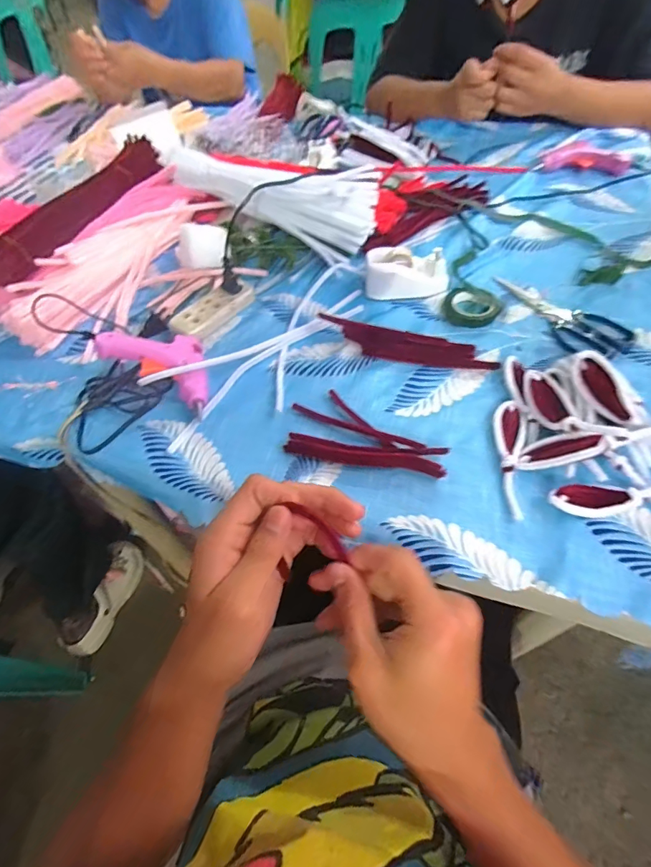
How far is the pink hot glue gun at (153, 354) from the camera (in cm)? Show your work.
Endpoints: (95, 336), (207, 401)
Actual span ≈ 13.3 cm
Apparent span = sqrt((207 - 95)^2 + (401 - 336)^2) = 129 px
Focal length ≈ 440 px
Distance from the camera = focal length * actual span / apparent span = 440 * 13.3 / 129 = 45.4 cm
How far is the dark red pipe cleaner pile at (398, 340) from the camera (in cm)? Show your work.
Endpoints: (341, 332), (500, 366)
Actual span ≈ 18.2 cm
Apparent span = sqrt((500 - 341)^2 + (366 - 332)^2) = 163 px
Distance from the camera = focal length * actual span / apparent span = 440 * 18.2 / 163 = 49.1 cm
